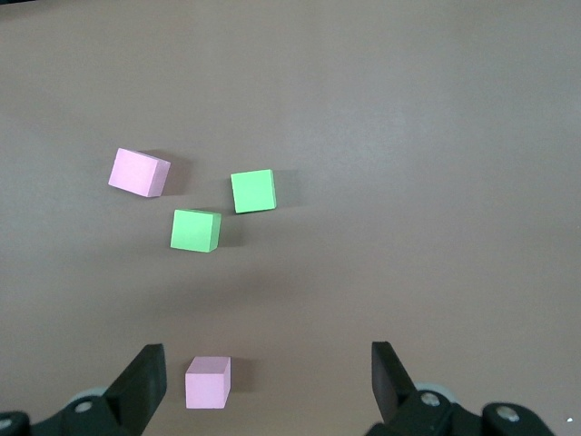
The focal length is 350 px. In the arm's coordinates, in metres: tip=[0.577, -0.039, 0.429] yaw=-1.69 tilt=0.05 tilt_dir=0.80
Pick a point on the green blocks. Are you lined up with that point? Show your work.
Green blocks: pixel (195, 230)
Where the gripper would land: (293, 232)
Gap right in the image ≈ -0.148 m
Gap up in the image ≈ 0.013 m
Image right, in the arm's axes = (cos(yaw), sin(yaw)) = (cos(-1.69), sin(-1.69)) = (-0.119, -0.993)
Image up, in the arm's axes = (-sin(yaw), cos(yaw)) = (0.993, -0.119)
Move = gap right × image right + gap up × image up = -0.148 × (-0.119, -0.993) + 0.013 × (0.993, -0.119) = (0.031, 0.145) m
New position = tip + move = (0.577, -0.039) + (0.031, 0.145) = (0.608, 0.106) m
Length of the move = √(0.031² + 0.145²) = 0.148 m
Lined up (within 0.02 m)? 0.148 ≥ 0.02, so no
